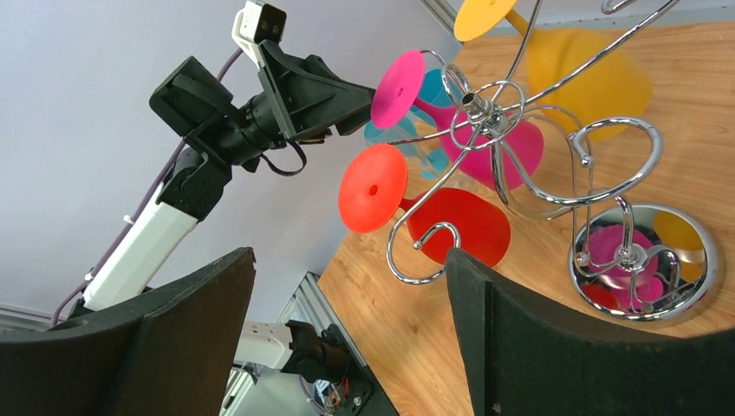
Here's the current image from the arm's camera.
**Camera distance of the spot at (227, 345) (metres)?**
The spot at (227, 345) sits about 0.12 metres away.

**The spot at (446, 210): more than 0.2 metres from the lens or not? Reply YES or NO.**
YES

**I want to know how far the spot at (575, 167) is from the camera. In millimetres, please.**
Roughly 529 millimetres from the viewpoint.

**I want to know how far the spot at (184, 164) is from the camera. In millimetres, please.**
About 425 millimetres from the camera.

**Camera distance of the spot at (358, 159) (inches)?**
Its depth is about 13 inches.

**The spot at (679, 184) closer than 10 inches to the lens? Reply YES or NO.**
NO

